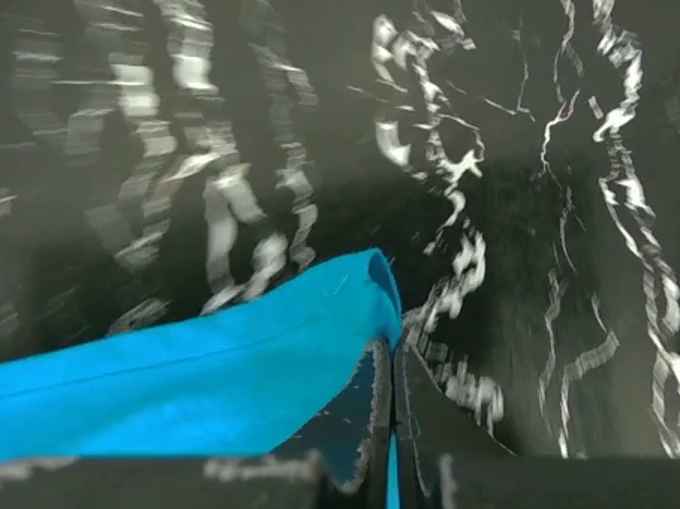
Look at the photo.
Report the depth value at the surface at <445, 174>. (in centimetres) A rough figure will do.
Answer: Looks like 31 cm.
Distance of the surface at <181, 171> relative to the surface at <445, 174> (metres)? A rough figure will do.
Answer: They're about 0.14 m apart.
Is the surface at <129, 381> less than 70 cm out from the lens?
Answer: yes
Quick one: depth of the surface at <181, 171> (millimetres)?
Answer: Around 328 mm.
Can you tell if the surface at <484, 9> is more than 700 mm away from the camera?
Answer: no
